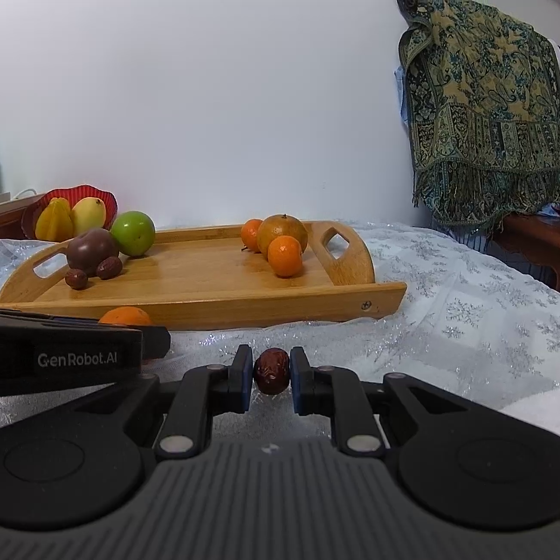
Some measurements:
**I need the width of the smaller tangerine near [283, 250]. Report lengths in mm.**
31 millimeters

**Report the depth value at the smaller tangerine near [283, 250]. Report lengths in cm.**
28.2 centimeters

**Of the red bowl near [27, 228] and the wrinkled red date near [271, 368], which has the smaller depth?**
The wrinkled red date

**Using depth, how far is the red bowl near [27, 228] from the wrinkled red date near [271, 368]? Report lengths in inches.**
25.0 inches

